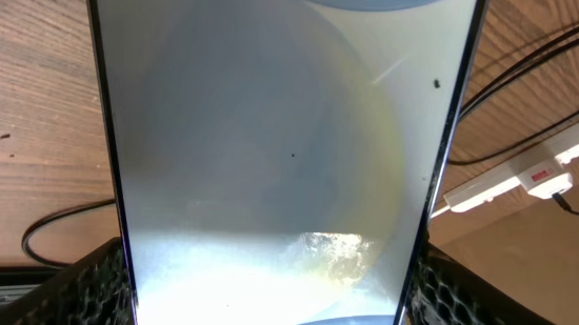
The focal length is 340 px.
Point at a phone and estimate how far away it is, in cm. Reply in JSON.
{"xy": [285, 52], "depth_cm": 6.8}
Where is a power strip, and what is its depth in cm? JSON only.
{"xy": [533, 168], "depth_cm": 43.3}
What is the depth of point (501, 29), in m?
0.238
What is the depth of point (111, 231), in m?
0.343
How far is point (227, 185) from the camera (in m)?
0.079
